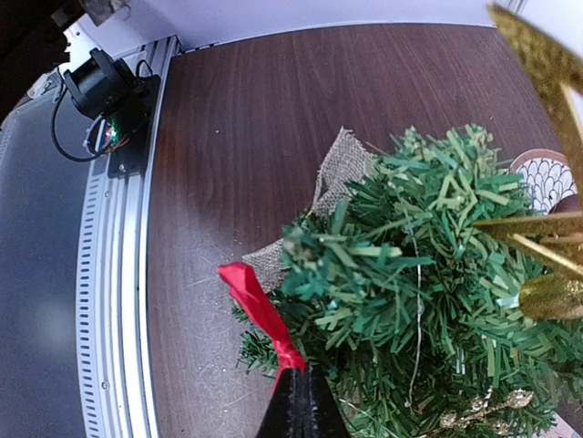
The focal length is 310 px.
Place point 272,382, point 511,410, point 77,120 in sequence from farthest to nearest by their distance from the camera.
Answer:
1. point 77,120
2. point 272,382
3. point 511,410

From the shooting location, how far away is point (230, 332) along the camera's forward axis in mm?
331

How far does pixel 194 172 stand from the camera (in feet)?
1.327

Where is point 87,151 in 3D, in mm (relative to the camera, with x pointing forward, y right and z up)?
(441, -358, 113)

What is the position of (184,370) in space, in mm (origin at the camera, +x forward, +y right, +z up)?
(320, -132, -181)

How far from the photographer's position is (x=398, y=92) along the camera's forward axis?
417mm

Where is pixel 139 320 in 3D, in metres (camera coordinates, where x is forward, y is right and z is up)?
(0.343, -0.198, -0.131)

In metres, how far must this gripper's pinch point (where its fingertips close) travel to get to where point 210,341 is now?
0.273

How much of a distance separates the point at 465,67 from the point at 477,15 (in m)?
0.202

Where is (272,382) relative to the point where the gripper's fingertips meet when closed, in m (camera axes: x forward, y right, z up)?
(0.217, -0.027, -0.129)

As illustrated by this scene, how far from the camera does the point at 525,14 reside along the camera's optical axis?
433 millimetres

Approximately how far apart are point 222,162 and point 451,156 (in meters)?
0.358

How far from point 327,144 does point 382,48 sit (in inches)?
8.58

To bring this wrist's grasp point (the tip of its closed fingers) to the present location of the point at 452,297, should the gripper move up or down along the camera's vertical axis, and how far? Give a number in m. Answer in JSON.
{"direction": "up", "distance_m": 0.028}

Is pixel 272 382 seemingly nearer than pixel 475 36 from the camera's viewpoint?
Yes

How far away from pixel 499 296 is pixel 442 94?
431 millimetres

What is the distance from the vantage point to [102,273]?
0.368 meters

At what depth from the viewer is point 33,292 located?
36.9cm

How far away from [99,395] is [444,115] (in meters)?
0.625

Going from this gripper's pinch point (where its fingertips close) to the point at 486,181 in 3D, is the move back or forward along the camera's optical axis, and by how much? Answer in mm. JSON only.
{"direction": "back", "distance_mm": 19}

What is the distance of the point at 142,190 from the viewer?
404 mm

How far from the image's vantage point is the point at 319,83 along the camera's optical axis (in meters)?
0.435

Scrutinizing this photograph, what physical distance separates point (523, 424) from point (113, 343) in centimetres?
42.7

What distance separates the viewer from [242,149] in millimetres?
408

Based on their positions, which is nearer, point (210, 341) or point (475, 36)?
point (210, 341)

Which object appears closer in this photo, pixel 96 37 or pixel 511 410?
pixel 511 410

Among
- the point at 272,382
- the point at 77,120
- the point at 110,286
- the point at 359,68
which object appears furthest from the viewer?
the point at 77,120
